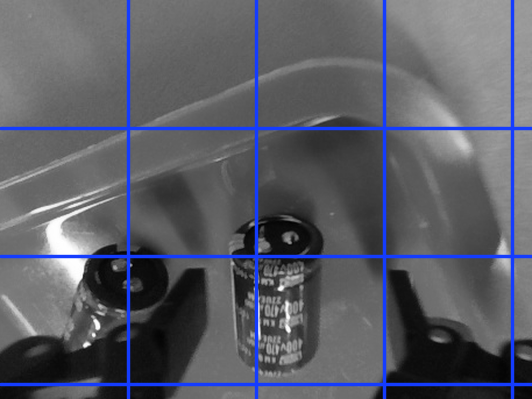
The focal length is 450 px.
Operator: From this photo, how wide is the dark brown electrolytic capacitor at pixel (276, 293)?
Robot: 2.5 cm
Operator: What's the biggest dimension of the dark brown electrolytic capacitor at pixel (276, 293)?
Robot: 4.8 cm
